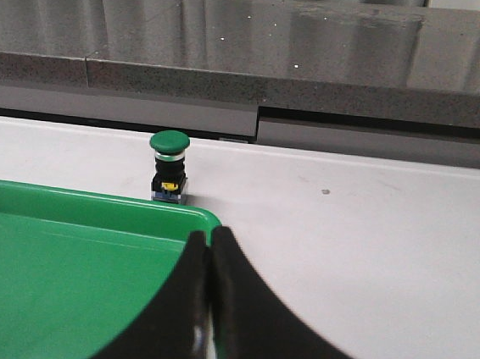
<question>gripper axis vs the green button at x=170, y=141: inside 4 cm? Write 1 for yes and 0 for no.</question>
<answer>0</answer>
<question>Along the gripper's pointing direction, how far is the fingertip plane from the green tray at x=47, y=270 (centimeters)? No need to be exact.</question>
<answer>Roughly 19 cm</answer>
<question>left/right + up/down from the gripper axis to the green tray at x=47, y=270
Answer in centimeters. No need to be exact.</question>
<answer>Left: 13 cm; down: 14 cm</answer>
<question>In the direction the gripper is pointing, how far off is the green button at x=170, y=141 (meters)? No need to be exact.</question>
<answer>Roughly 0.27 m</answer>
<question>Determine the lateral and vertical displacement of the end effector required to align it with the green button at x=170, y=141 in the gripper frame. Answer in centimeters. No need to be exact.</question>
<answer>Left: 4 cm; down: 6 cm</answer>
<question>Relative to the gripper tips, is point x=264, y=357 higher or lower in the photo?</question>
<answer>Lower</answer>
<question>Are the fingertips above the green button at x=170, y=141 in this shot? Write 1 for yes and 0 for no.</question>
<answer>0</answer>
